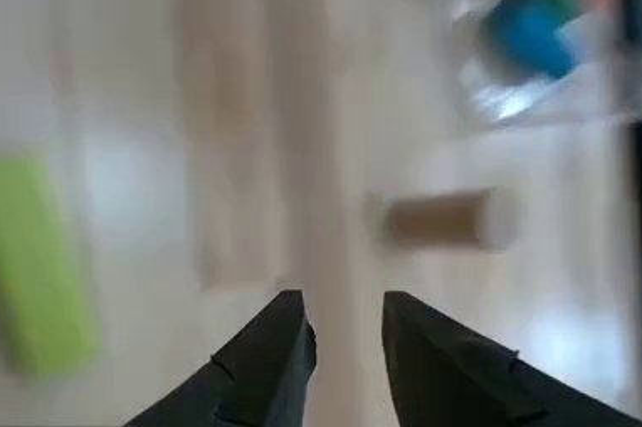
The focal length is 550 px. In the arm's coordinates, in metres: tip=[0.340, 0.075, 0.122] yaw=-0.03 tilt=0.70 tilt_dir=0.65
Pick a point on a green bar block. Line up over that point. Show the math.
Green bar block: at (5, 192)
Where the gripper would land: (147, 281)
Error right in the image ≈ -0.053 m
Error up in the image ≈ 0.031 m
Image right, in the arm's axes = (cos(yaw), sin(yaw)) = (cos(-0.03), sin(-0.03)) = (1.000, -0.030)
Image up, in the arm's axes = (-sin(yaw), cos(yaw)) = (0.030, 1.000)
Move = error right × image right + error up × image up = -0.053 × (1.000, -0.030) + 0.031 × (0.030, 1.000) = (-0.052, 0.033) m
New position = tip + move = (0.340, 0.075) + (-0.052, 0.033) = (0.288, 0.108) m
Length of the move = √((-0.052)² + 0.033²) = 0.062 m
Lined up to begin with (within 0.02 m)? 0.062 ≥ 0.02, so no
